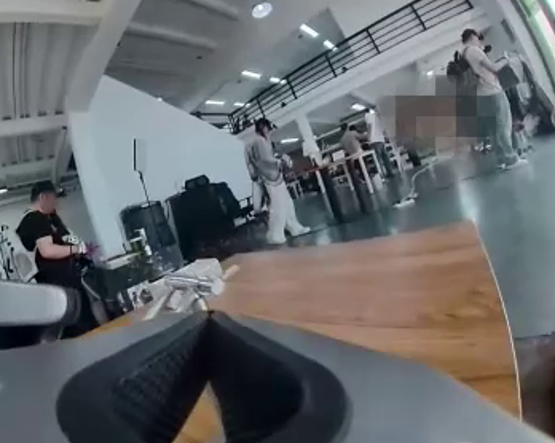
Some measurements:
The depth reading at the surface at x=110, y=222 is 2.4 metres.
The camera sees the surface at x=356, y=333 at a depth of 0.4 metres.
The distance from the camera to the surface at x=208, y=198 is 3.2 metres.
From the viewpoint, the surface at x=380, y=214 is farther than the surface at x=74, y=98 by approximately 1.1 metres.
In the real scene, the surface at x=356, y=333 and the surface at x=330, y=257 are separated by 0.4 metres, point to point.
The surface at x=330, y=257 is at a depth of 0.8 metres.
